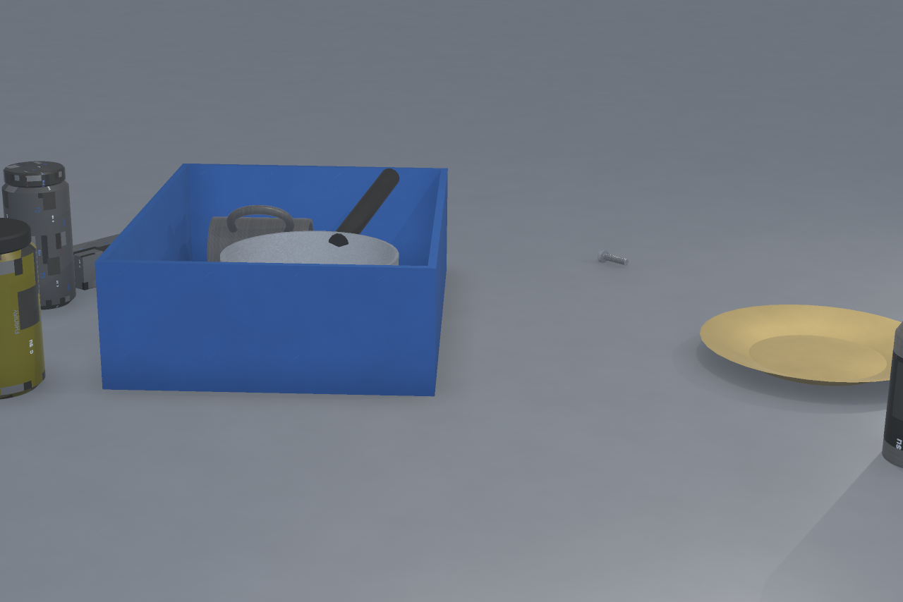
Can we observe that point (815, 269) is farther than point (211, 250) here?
Yes

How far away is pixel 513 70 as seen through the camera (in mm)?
3135

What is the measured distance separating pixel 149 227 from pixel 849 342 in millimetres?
707

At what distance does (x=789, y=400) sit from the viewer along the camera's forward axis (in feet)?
4.422

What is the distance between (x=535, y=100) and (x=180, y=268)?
5.151 ft

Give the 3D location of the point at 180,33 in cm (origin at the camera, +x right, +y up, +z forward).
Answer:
(-65.1, 64.4, 360.3)

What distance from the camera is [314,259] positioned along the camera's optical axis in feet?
4.967

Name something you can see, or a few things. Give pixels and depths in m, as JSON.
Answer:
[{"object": "plate", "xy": [805, 342], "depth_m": 1.487}]

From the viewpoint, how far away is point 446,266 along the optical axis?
170.8 cm

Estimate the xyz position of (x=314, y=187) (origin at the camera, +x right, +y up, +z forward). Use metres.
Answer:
(-0.154, 0.129, 1.693)

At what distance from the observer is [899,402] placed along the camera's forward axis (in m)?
1.200

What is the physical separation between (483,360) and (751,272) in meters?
0.443

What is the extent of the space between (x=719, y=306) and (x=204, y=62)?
1842mm

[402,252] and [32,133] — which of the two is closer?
[402,252]

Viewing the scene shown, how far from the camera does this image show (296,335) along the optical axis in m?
1.332

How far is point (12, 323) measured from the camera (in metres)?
1.306

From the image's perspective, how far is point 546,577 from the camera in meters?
1.025

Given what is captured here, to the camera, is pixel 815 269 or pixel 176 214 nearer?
pixel 176 214
